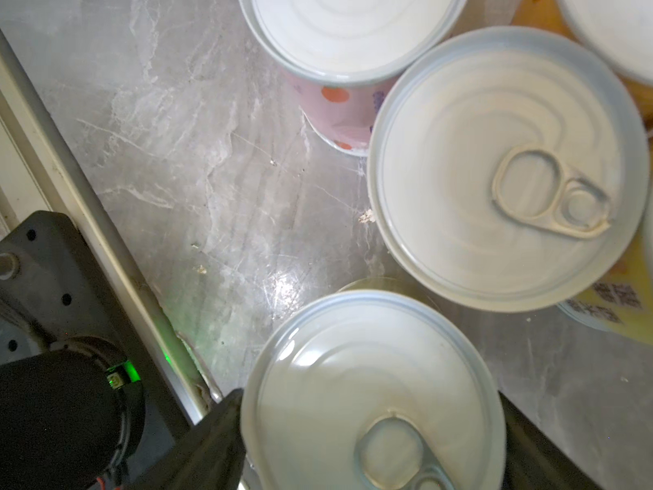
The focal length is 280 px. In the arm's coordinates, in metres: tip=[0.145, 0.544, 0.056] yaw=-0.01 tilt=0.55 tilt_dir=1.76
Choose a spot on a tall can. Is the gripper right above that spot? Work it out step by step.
Tall can: at (342, 46)
Going straight down, the gripper lands at: (360, 404)
Offset right in the picture: about -0.004 m
Offset up in the picture: about 0.107 m
Picture right, in the arm's axes = (cos(yaw), sin(yaw)) = (cos(-0.01), sin(-0.01)) = (1.000, -0.010)
Picture up, in the arm's axes = (-sin(yaw), cos(yaw)) = (0.010, 1.000)
Move = offset right * picture right + offset up * picture up = -0.004 * (1.000, -0.010) + 0.107 * (0.010, 1.000) = (-0.003, 0.107) m
New position = tip + move = (0.145, 0.544) + (-0.003, 0.107) = (0.142, 0.651) m
Distance to move = sqrt((-0.003)^2 + 0.107^2) = 0.107 m
Lined up (within 0.02 m)? 0.107 >= 0.02, so no
